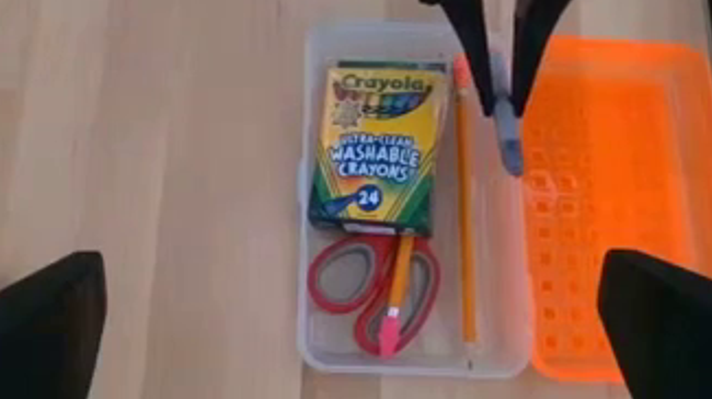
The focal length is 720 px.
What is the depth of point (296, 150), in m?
0.465
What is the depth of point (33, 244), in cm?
43.5
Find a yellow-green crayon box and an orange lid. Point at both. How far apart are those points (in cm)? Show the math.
Yellow-green crayon box: at (388, 97), depth: about 43.3 cm
Orange lid: at (632, 165), depth: about 47.6 cm
Offset in the image plane: about 17.6 cm
Depth offset = 47.6 - 43.3 = 4.3 cm
Distance = sqrt(offset in the image plane^2 + depth offset^2) = sqrt(17.6^2 + 4.3^2) = 18.1 cm
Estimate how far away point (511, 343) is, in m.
0.428
